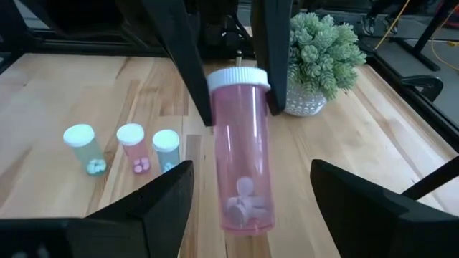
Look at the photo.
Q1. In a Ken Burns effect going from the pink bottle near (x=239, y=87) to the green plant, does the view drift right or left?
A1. Right

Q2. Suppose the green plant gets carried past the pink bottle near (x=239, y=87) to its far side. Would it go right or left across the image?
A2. Left

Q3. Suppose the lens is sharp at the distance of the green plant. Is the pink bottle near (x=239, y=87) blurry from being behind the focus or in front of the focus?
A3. In front of the focus

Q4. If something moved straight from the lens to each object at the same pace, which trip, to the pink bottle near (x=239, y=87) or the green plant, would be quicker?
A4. The pink bottle

